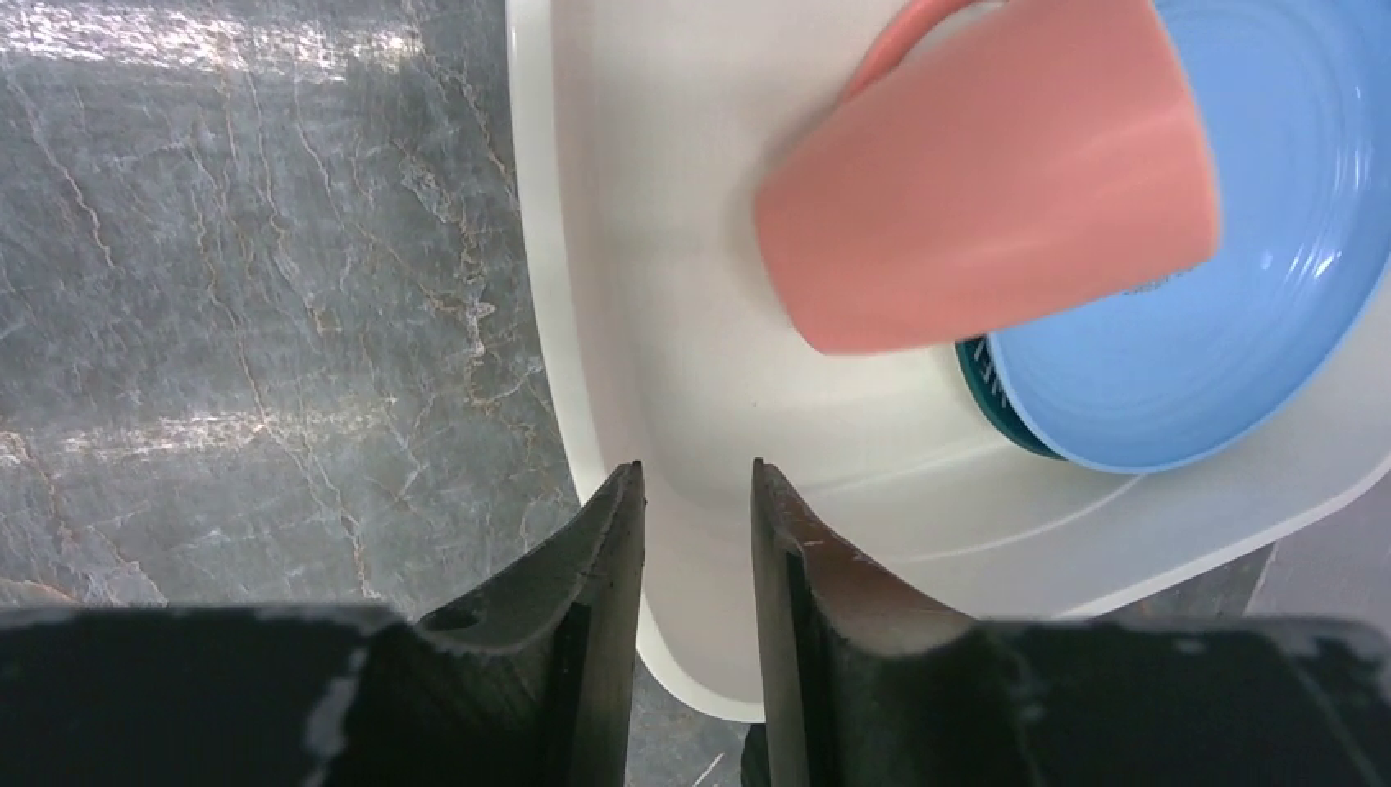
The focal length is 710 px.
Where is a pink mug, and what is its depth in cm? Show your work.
Pixel: (998, 187)
Edge pixels: (756, 223), (1190, 94)
Apparent span = √((1190 − 756)² + (223 − 94)²) = 453 px
Actual span ≈ 11.2 cm
Distance = focal length × actual span / apparent span = 710 × 11.2 / 453 = 17.6 cm
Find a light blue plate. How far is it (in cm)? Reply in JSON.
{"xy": [1152, 373], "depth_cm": 31.4}
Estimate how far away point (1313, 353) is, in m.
0.312
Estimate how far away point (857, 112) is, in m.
0.193
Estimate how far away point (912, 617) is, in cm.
7.4
